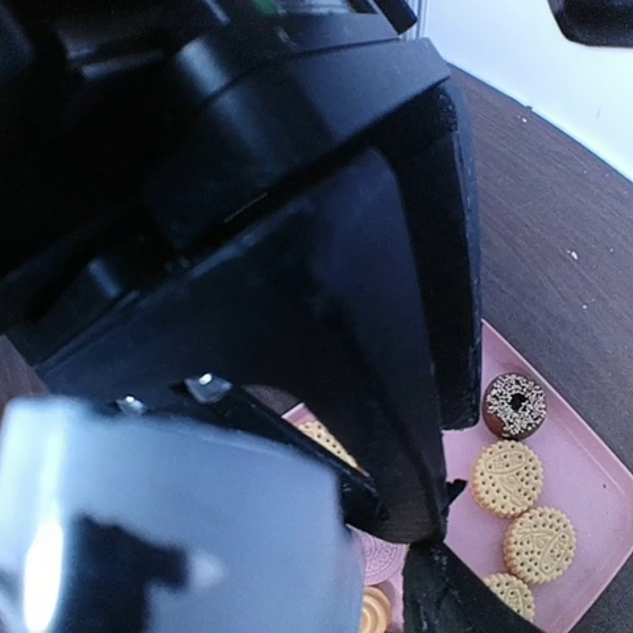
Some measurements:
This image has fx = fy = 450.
1. Suppose you drive the end effector forward by 4 centimetres. Would you still come up short of the tan ridged cookie at pixel (x=507, y=480)? True or false?
true
2. Estimate how far the tan ridged cookie at pixel (x=507, y=480) sits to the left or right of the gripper tips. Give it in centimeters.
I'd say 13 centimetres right.
